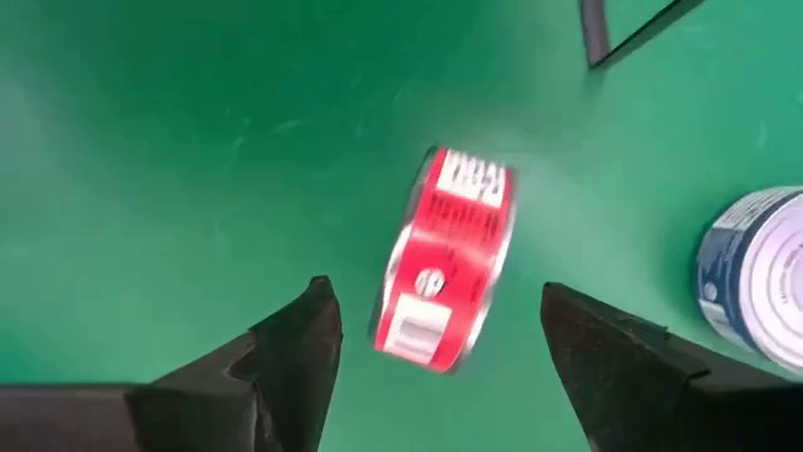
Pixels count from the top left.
Q: I'm aiming for the blue-and-red labelled can at [748, 281]: left or right from here?
A: right
Q: Along the gripper's pointing direction, how far is the fingertip plane from the blue-and-red labelled can at [748, 281]?
A: approx. 0.059 meters
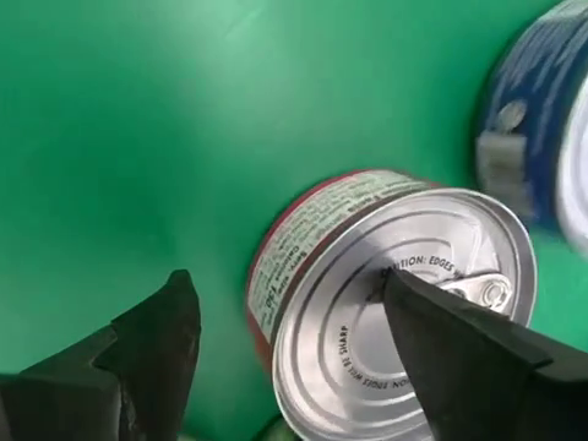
Q: I'm aiming for the blue-and-red labelled can at [561, 141]: left or right from here?
A: right
Q: Along the gripper's pointing direction, how far is the fingertip plane from the blue-and-red labelled can at [561, 141]?
A: approx. 0.014 meters
